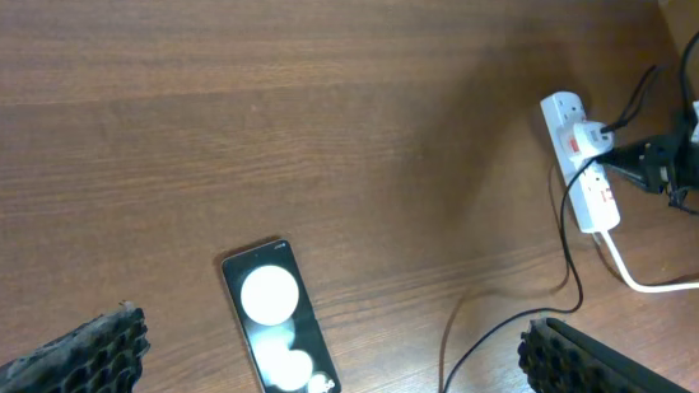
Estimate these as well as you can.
Operator: Tell me the distance from the viewpoint to pixel column 516, row 355. [cm] Use a full sentence.
Robot: The depth of pixel column 516, row 355 is 50.3 cm.
Operator: Depth-wise, pixel column 144, row 181 or pixel column 464, row 224: which comes first? Use a full sentence.
Robot: Of pixel column 144, row 181 and pixel column 464, row 224, nearest the camera position is pixel column 144, row 181.
Operator: What's the distance from my viewpoint to pixel column 485, row 377? [cm] Use a full sentence.
Robot: Pixel column 485, row 377 lies at roughly 48.1 cm from the camera.
Operator: Depth reading at pixel column 357, row 321? [cm] Use a full sentence.
Robot: The distance between the lens and pixel column 357, row 321 is 43.8 cm.
Operator: Measure pixel column 597, row 186 to pixel column 357, row 321, straight line. [cm] Use a full sentence.
Robot: The distance separating pixel column 597, row 186 and pixel column 357, row 321 is roughly 40.4 cm.
Operator: What's the depth to pixel column 189, row 127? [cm] Use a full sentence.
Robot: In this image, the depth of pixel column 189, row 127 is roughly 41.7 cm.
Operator: how far is it pixel column 485, row 377 to pixel column 464, row 224
[cm] Use a full sentence.
Robot: In the real scene, pixel column 485, row 377 and pixel column 464, row 224 are separated by 17.9 cm, point to point.
Operator: Estimate the true distance between pixel column 189, row 127 and pixel column 144, row 181. [cm] Use a full sentence.
Robot: The distance from pixel column 189, row 127 to pixel column 144, row 181 is 7.0 cm.
